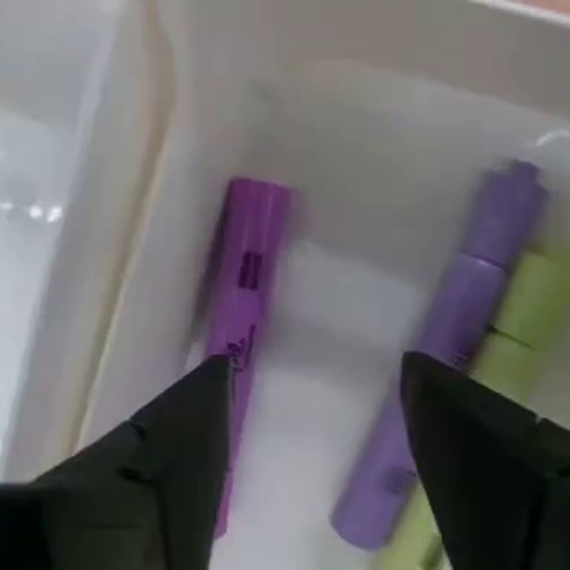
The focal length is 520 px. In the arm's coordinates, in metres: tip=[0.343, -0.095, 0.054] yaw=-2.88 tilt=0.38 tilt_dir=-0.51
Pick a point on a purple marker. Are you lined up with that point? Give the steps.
Purple marker: at (258, 198)
Spot straight below the gripper: (359, 326)
Gap right in the picture ≈ -0.029 m
Gap up in the picture ≈ 0.040 m
Picture right, in the arm's axes = (cos(yaw), sin(yaw)) = (cos(-2.88), sin(-2.88)) = (-0.966, -0.259)
Picture up, in the arm's axes = (-sin(yaw), cos(yaw)) = (0.259, -0.966)
Move = gap right × picture right + gap up × picture up = -0.029 × (-0.966, -0.259) + 0.040 × (0.259, -0.966) = (0.038, -0.031) m
Target = tip + move = (0.343, -0.095) + (0.038, -0.031) = (0.381, -0.126) m
Distance to move = √(0.038² + (-0.031)²) = 0.049 m
Lined up (within 0.02 m)? 0.049 ≥ 0.02, so no
